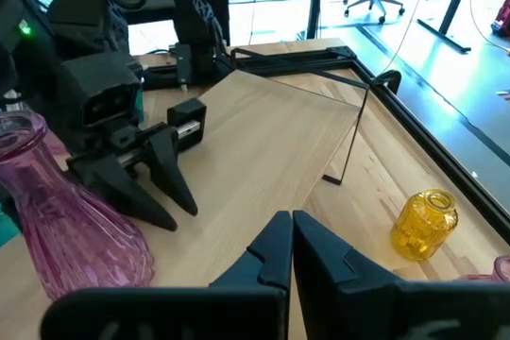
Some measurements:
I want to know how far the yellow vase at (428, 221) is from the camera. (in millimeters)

360 millimeters

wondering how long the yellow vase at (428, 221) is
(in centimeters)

10.2 centimeters

